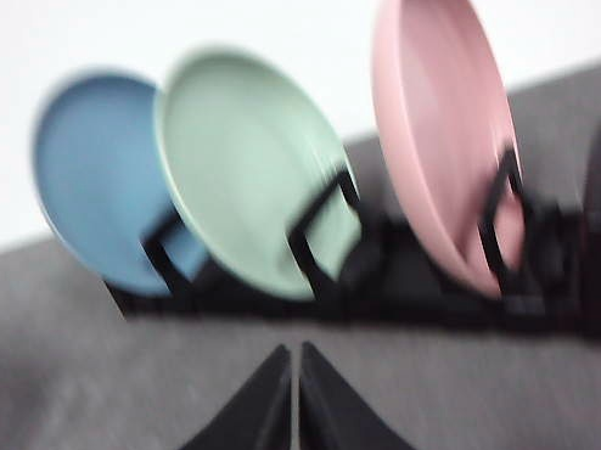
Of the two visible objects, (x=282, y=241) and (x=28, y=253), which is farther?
(x=28, y=253)

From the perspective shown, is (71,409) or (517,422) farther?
(71,409)

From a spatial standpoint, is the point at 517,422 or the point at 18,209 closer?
the point at 517,422

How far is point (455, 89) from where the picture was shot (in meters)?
0.403

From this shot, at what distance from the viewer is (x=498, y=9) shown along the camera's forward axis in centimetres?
65.8

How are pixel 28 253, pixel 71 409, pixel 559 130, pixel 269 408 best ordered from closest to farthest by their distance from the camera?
pixel 269 408 → pixel 71 409 → pixel 559 130 → pixel 28 253

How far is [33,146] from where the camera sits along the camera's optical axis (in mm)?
425

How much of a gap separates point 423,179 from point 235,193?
188mm

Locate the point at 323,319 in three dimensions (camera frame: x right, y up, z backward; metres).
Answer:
(0.017, -0.069, -0.404)

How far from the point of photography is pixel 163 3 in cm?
67.0

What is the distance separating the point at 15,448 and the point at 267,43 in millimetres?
512

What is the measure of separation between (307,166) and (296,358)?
0.184 meters

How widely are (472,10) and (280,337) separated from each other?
273 millimetres

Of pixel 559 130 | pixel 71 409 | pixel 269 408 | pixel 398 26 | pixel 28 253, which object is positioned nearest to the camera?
pixel 269 408

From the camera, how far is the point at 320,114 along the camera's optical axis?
1.614 ft

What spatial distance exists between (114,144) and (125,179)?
3.4 centimetres

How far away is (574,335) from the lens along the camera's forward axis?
318 millimetres

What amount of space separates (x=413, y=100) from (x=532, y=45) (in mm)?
404

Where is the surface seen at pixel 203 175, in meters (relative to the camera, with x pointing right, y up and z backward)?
(-0.070, 0.036, -0.397)

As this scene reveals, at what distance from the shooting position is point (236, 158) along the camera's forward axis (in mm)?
436

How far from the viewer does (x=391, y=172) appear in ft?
0.921

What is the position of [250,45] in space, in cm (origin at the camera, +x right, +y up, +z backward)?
(-6.3, 22.3, -68.8)

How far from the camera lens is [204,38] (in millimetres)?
686
